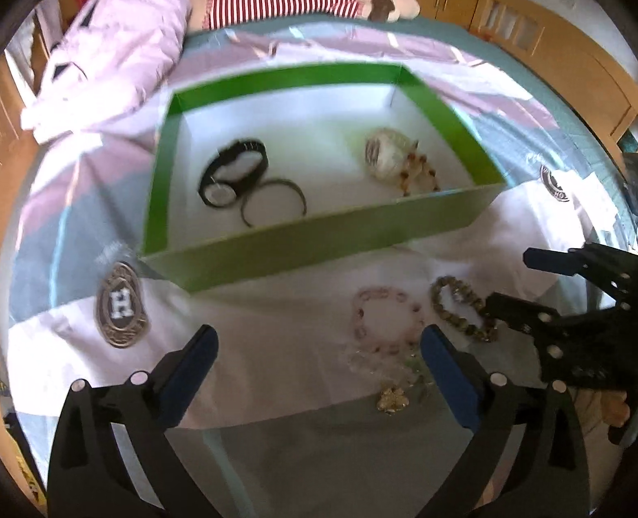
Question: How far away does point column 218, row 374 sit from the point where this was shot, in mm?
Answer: 162 millimeters

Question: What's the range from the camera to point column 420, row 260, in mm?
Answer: 205 millimeters

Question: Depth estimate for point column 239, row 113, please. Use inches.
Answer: 9.8 inches

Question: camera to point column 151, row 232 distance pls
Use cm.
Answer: 13.7 centimeters

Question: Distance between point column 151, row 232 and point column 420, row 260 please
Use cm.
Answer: 20.9 centimeters

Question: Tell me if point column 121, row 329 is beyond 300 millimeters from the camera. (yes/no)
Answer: no

